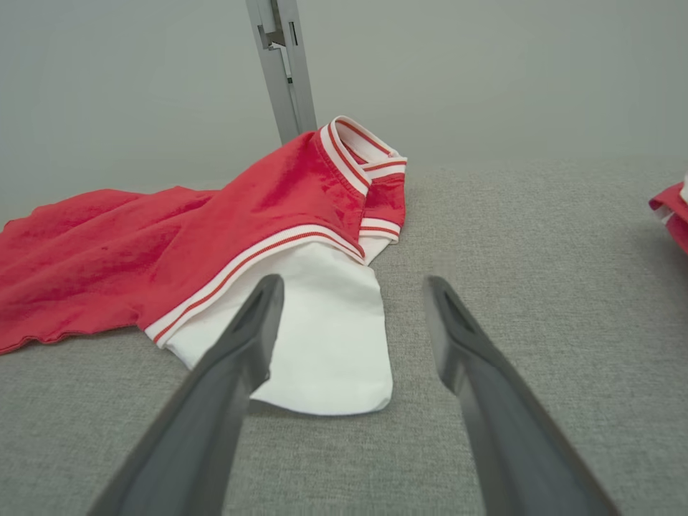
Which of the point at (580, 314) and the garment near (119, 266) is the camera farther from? the garment near (119, 266)
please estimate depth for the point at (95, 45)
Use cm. about 61.1 centimetres
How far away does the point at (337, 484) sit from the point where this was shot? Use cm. about 14.9 centimetres
